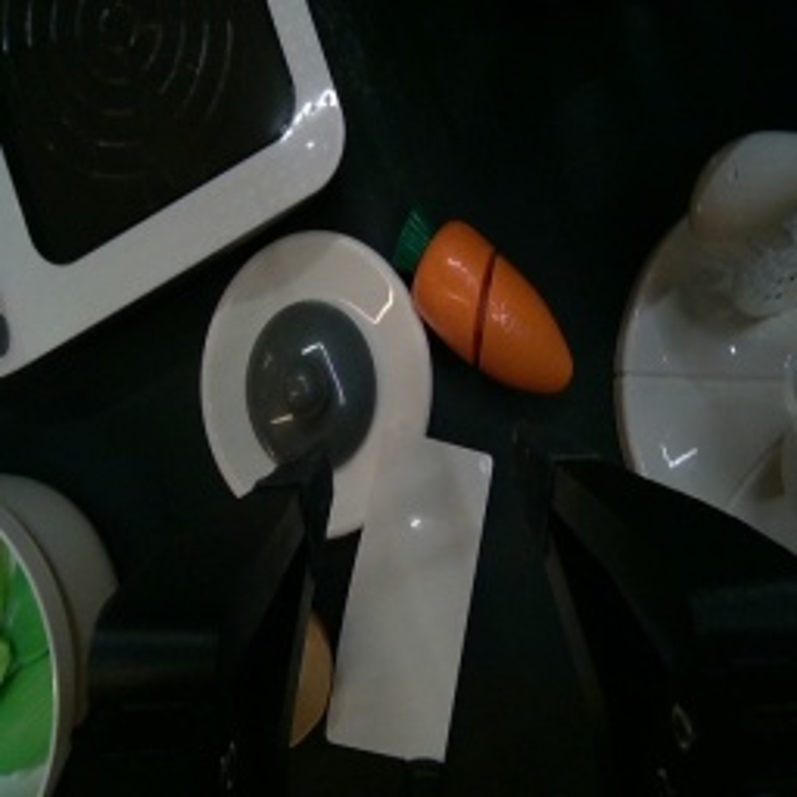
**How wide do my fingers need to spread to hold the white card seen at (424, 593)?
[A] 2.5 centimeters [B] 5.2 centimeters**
B

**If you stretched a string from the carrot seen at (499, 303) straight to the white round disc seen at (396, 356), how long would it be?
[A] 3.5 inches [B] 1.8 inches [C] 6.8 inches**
B

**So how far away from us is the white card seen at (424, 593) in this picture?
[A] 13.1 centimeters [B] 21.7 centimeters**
B

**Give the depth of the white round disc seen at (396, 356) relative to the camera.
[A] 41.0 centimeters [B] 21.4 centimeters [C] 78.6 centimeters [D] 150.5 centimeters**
B

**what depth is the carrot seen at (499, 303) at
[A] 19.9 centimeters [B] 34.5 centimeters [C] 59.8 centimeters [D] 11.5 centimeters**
A

